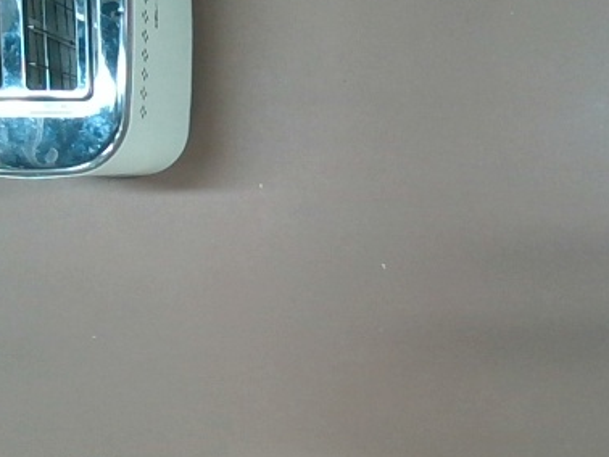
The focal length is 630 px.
(1) Tell me the distance from the viewpoint to the spot at pixel (376, 436).
Solution: 0.608 m.
(2) What's the camera depth reading for the spot at pixel (316, 148)?
Solution: 0.590 m.
(3) Find out if the spot at pixel (92, 31) is farther than 0.3 m from the camera
True or false?
Solution: True.
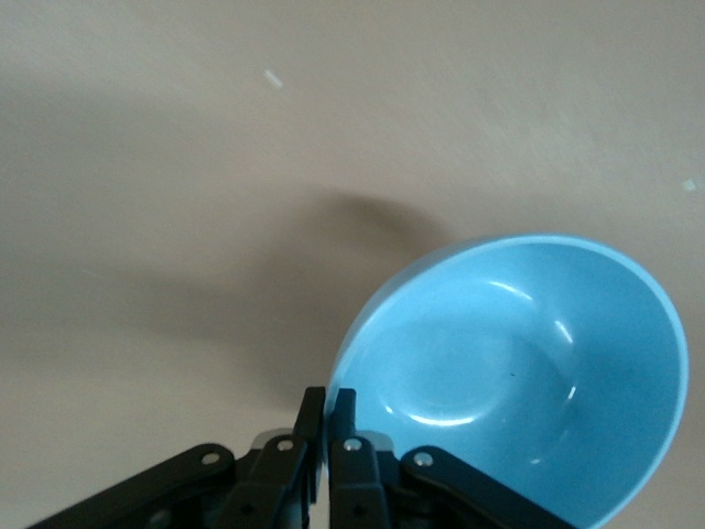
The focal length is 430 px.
(4) Tell me the distance from the viewpoint to the spot at pixel (485, 215).
Solution: 0.233 m.
(5) What's the camera depth reading for the spot at pixel (331, 185)?
Solution: 0.217 m.
(6) Find out if the spot at pixel (33, 308) is farther than 0.36 m from the camera
True or false?
Solution: False.
